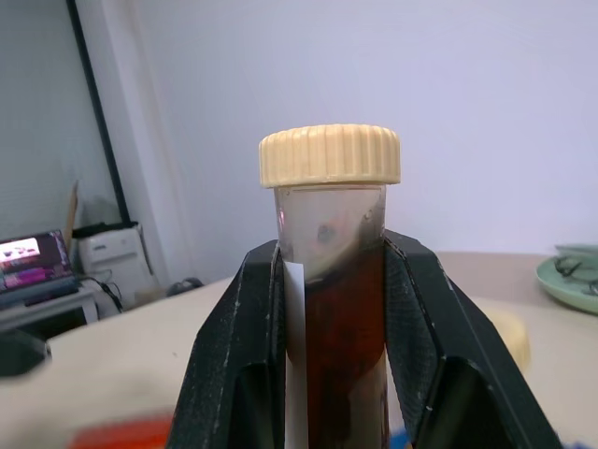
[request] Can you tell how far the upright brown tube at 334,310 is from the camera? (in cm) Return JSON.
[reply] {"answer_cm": 7.7}
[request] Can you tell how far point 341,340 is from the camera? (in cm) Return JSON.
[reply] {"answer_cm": 7.8}
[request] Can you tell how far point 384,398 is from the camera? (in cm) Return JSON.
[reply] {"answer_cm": 8.7}
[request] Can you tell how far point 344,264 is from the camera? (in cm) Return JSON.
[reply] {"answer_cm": 7.6}
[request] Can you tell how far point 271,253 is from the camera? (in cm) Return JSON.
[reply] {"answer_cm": 8.3}
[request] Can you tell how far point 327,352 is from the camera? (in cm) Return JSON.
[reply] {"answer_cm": 7.8}
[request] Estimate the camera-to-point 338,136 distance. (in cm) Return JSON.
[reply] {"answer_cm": 7.2}
